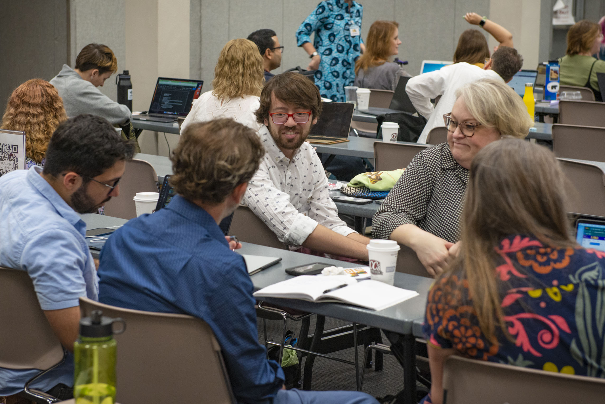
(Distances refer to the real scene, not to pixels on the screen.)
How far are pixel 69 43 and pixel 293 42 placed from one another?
10.4 feet

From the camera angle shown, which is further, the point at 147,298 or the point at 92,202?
the point at 92,202

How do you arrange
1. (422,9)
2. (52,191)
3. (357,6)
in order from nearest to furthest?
(52,191) → (357,6) → (422,9)

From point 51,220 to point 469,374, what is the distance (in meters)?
1.14

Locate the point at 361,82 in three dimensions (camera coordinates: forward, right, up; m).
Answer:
(7.69, 0.56, 1.14)

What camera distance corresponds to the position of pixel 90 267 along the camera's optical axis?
2.16 metres

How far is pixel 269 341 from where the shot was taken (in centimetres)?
327

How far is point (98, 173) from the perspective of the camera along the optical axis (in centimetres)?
219

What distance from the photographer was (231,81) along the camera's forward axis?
14.9 ft

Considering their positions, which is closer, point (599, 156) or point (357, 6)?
point (599, 156)

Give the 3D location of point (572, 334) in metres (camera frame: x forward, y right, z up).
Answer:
(1.51, 0.50, -0.25)

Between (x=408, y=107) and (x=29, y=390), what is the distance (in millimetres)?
4459

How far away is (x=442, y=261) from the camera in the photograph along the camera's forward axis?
2.47 metres

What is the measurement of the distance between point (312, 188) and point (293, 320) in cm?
80

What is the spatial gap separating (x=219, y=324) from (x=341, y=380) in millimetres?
1848

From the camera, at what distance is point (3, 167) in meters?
3.14

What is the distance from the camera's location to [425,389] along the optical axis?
286 centimetres

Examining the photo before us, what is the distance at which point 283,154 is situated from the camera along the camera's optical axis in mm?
3031

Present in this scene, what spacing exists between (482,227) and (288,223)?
1365 millimetres

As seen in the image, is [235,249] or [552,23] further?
[552,23]

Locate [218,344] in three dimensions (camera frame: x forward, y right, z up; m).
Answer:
(1.74, -0.18, -0.31)

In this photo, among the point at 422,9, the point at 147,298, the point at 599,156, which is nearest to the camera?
the point at 147,298

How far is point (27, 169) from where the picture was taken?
2548 mm
